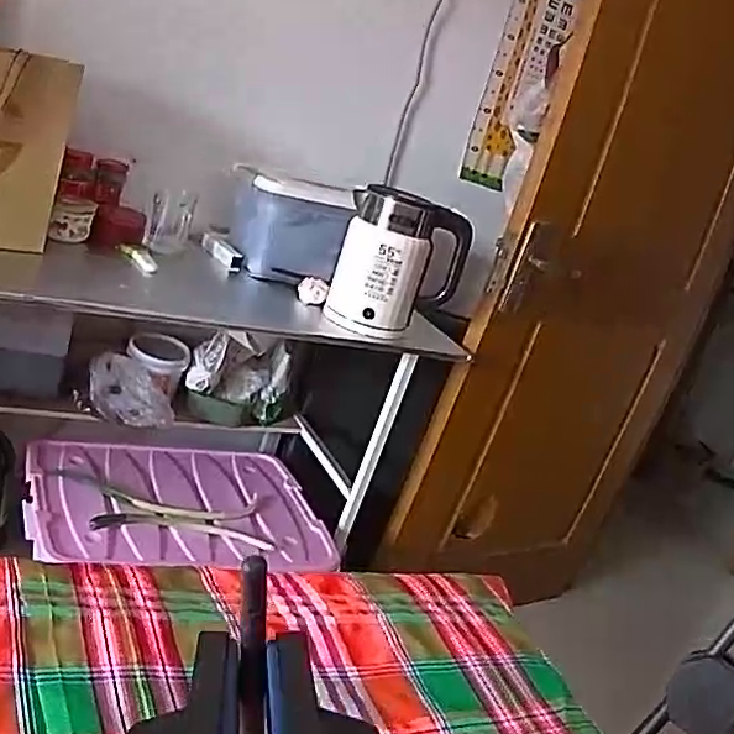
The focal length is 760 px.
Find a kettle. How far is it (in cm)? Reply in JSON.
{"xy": [386, 252], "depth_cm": 118.5}
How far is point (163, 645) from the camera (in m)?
0.523
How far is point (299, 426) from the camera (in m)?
1.638
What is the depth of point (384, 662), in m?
0.577
